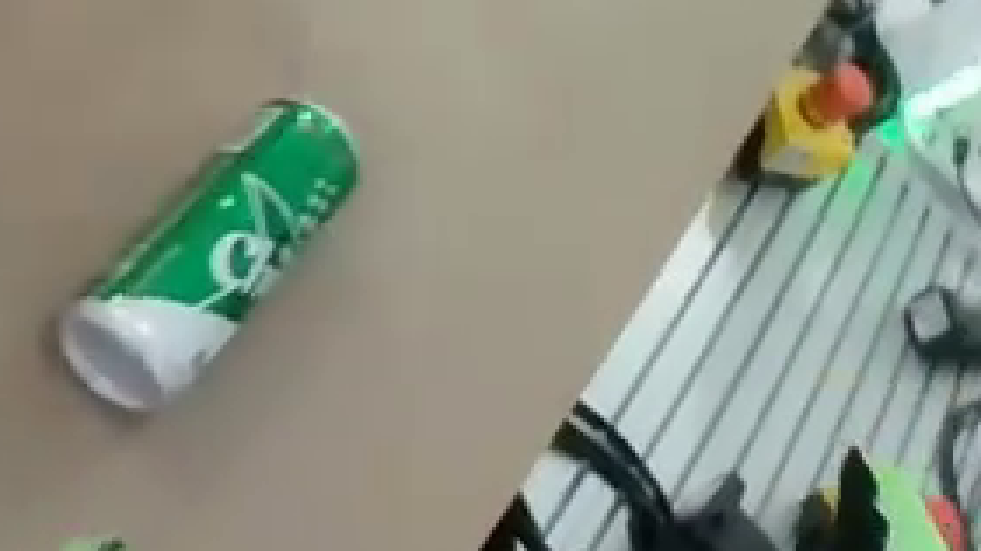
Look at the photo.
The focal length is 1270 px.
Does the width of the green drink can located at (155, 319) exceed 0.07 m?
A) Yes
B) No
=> B)
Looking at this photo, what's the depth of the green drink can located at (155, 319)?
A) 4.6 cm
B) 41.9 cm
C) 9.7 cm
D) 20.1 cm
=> B)
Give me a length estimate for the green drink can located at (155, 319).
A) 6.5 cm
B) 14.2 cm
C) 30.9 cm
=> B)
